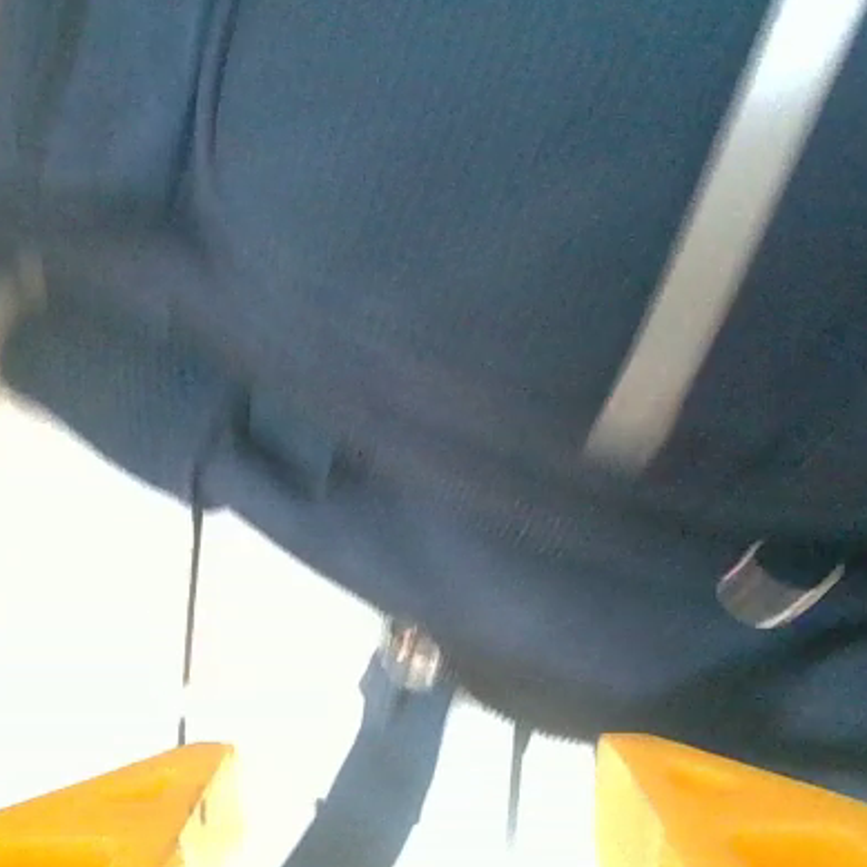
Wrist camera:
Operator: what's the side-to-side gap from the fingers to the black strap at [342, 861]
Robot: 0.6in left.
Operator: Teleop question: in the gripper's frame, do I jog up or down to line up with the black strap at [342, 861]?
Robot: Down.
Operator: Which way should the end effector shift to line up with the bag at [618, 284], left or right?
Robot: Right.
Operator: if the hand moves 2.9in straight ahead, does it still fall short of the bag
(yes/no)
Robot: No.
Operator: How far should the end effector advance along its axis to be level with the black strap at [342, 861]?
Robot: 3.2in.
